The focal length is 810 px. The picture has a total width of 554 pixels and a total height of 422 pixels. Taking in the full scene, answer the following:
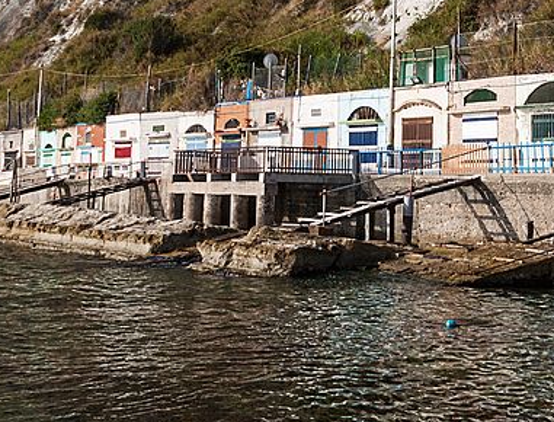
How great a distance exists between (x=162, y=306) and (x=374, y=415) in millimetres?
9112

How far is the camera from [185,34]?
204ft

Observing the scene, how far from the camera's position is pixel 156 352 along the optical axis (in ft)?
46.0

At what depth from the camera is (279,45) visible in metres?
52.5

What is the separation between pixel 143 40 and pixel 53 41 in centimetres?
1478

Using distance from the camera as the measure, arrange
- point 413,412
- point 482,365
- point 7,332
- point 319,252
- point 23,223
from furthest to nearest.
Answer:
point 23,223 → point 319,252 → point 7,332 → point 482,365 → point 413,412

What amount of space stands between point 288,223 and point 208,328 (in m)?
13.9

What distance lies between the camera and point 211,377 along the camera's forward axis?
12317 mm

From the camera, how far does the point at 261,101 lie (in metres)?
44.6

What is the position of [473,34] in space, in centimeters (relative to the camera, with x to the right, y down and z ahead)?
(1072, -966, 4299)

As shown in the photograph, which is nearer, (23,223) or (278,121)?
(23,223)

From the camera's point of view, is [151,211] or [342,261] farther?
[151,211]

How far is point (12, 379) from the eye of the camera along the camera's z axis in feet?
41.6

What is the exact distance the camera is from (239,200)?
31021 mm

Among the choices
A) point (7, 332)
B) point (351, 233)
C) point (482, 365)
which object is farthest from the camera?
point (351, 233)

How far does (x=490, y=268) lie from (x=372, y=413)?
34.7 ft

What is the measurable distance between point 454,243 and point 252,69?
2822 cm

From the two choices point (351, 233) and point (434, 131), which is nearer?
point (351, 233)

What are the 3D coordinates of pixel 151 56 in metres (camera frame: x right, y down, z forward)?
(-9.19, -11.57, 61.64)

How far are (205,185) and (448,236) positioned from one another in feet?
32.2

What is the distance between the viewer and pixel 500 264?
20.0 m

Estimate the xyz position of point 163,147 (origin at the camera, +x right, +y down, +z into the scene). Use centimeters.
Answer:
(-680, -396, 5136)

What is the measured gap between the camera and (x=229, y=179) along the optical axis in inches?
1251
